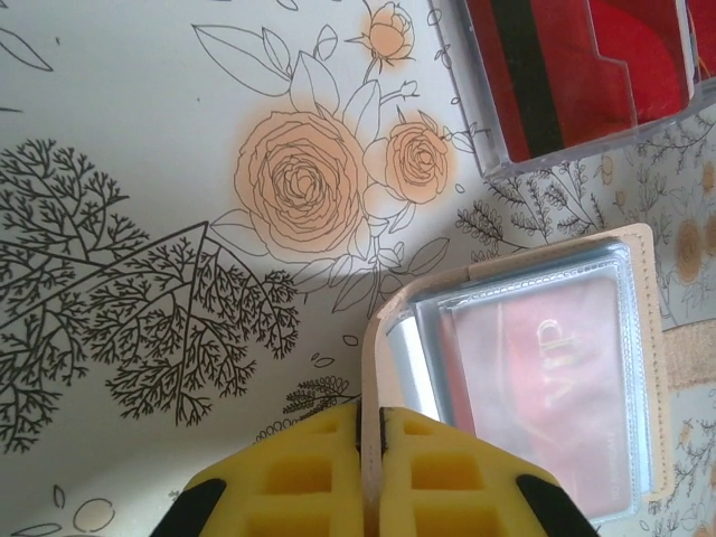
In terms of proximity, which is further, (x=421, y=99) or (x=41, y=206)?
(x=421, y=99)

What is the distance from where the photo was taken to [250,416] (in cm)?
11.1

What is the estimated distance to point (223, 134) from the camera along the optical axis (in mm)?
106

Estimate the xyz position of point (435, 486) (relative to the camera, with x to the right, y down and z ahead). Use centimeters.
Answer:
(1.2, 3.5, 7.0)

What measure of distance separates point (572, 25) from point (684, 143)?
0.180 m

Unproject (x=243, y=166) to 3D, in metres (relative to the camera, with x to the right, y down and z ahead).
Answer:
(-0.030, -0.026, 0.109)

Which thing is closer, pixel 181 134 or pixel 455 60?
pixel 181 134

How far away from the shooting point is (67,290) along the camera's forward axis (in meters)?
0.089

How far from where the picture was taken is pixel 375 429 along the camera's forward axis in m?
0.077

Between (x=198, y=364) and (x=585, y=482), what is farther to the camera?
(x=585, y=482)

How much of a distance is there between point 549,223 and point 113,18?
163mm

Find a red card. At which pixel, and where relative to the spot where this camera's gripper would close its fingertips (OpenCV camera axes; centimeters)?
(548, 386), offset (5.6, 0.2, 4.0)

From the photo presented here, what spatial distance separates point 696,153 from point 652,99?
0.603 feet

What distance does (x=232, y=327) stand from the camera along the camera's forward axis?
108 millimetres

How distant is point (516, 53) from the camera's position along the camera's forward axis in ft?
0.457

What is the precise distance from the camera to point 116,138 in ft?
0.305

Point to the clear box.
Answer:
[559,157]

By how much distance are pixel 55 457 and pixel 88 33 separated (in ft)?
0.288

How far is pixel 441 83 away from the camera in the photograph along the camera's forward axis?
5.73 inches
